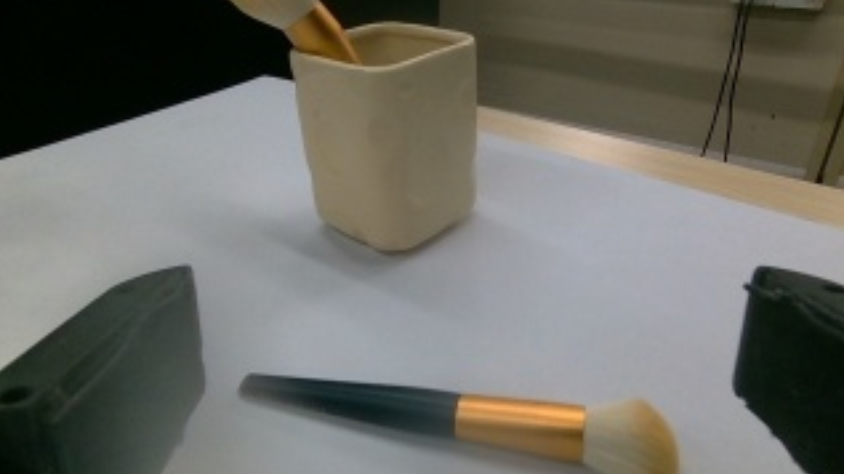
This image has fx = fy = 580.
Hey, how wide's the cream square cup at (387, 110)?
Options: 10 centimeters | 6 centimeters
10 centimeters
Actual length of the cream square cup at (387, 110), please.
Options: 14 centimeters | 5 centimeters | 24 centimeters | 8 centimeters
14 centimeters
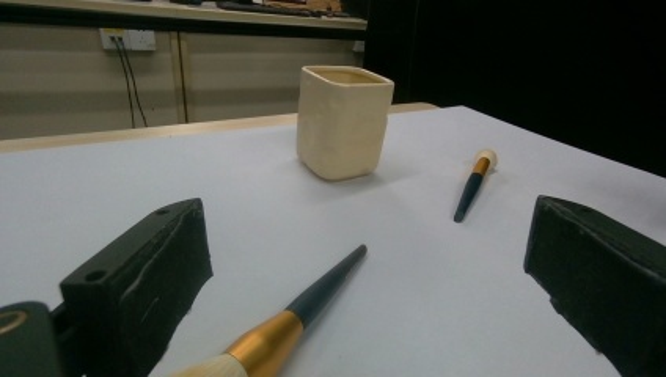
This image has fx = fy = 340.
Hey, how wide's the cup at (346, 96)?
Options: 28 centimeters | 10 centimeters | 16 centimeters
10 centimeters
